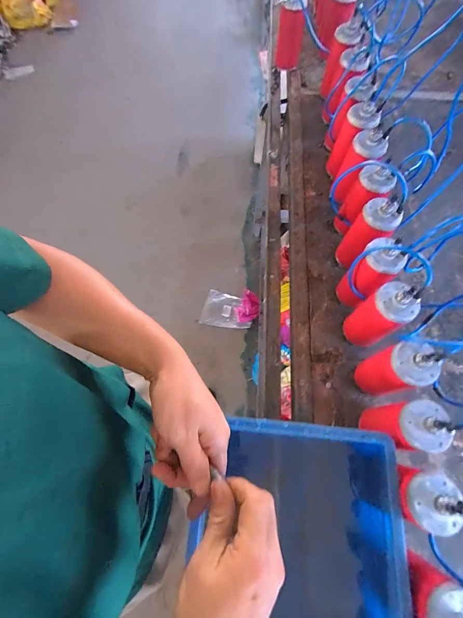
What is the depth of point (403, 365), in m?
0.515
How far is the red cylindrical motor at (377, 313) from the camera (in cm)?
58.8
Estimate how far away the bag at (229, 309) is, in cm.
151.5
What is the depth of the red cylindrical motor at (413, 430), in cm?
50.1
